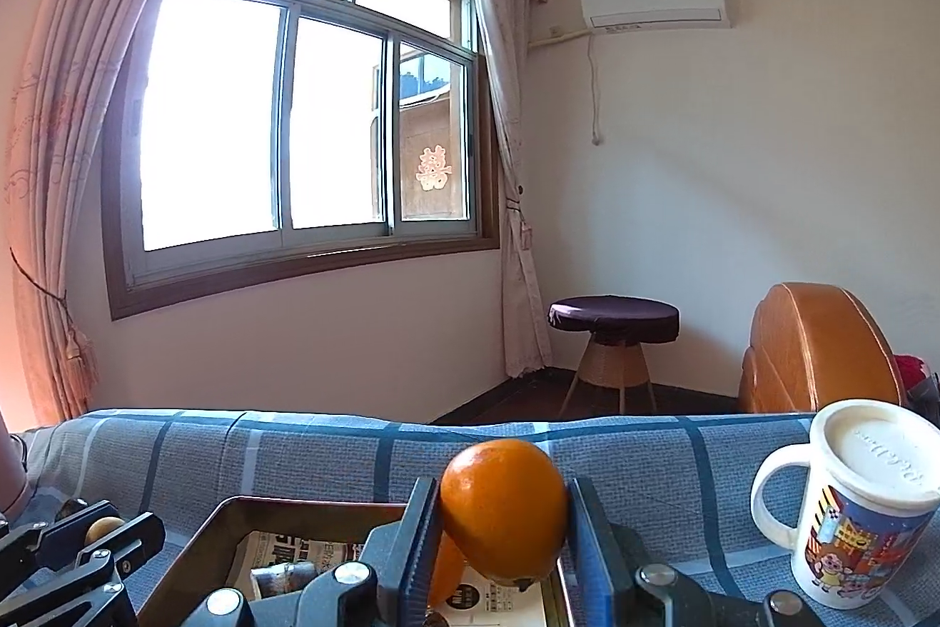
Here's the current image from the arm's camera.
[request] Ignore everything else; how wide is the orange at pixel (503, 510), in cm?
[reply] 3.2
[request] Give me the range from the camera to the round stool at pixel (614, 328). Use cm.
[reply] 181.2
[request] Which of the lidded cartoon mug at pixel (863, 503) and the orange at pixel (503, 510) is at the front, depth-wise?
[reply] orange
